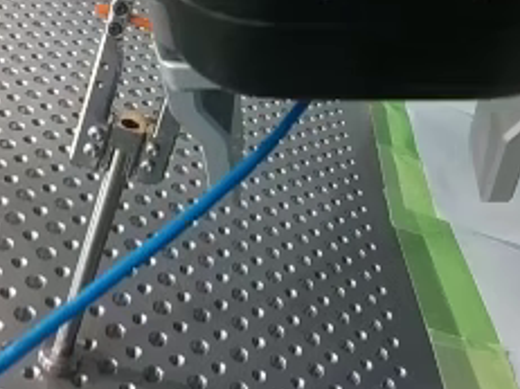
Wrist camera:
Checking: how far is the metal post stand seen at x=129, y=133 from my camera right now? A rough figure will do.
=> Relative to the camera, the metal post stand seen at x=129, y=133 sits at a depth of 232mm.
